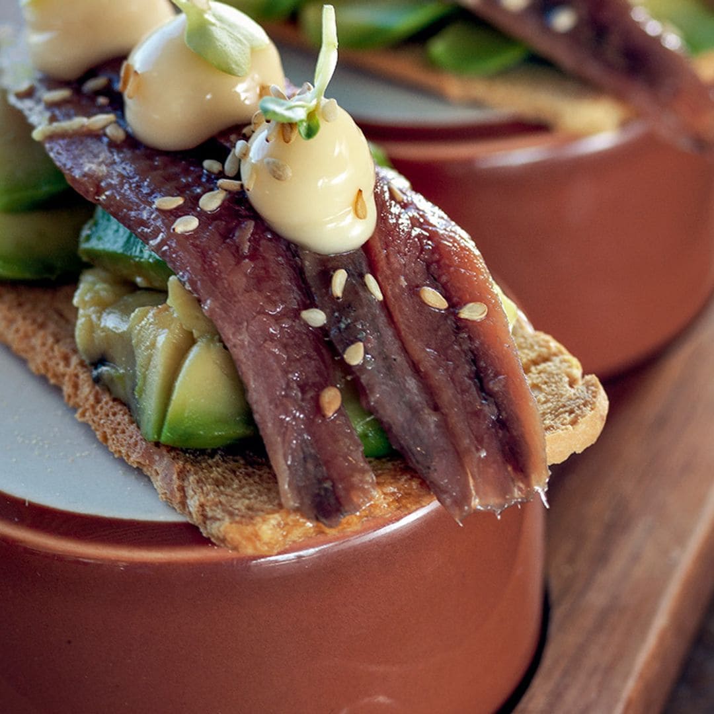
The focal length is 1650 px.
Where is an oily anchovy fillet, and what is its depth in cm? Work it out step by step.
Location: (225, 295)
Edge pixels: (76, 85), (368, 499)
Apparent size = √((368 - 76)² + (499 - 85)²) = 507 px
Actual size ≈ 5.6 cm
Distance = focal length × actual size / apparent size = 1650 × 5.6 / 507 = 18.2 cm
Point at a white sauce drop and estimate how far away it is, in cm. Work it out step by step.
Location: (190, 90)
Edge pixels: (124, 97), (284, 80)
Apparent size = √((284 - 124)² + (97 - 80)²) = 161 px
Actual size ≈ 1.9 cm
Distance = focal length × actual size / apparent size = 1650 × 1.9 / 161 = 19.5 cm
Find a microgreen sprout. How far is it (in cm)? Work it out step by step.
Location: (315, 94)
Edge pixels: (291, 122), (334, 9)
Apparent size = √((334 - 291)² + (122 - 9)²) = 121 px
Actual size ≈ 1.3 cm
Distance = focal length × actual size / apparent size = 1650 × 1.3 / 121 = 17.7 cm
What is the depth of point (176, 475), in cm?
18.6
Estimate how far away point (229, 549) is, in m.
0.179
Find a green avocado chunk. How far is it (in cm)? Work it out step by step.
Location: (121, 252)
Edge pixels: (85, 227), (166, 283)
Apparent size = √((166 - 85)² + (283 - 227)²) = 98 px
Actual size ≈ 1.2 cm
Distance = focal length × actual size / apparent size = 1650 × 1.2 / 98 = 20.2 cm
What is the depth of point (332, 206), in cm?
18.3
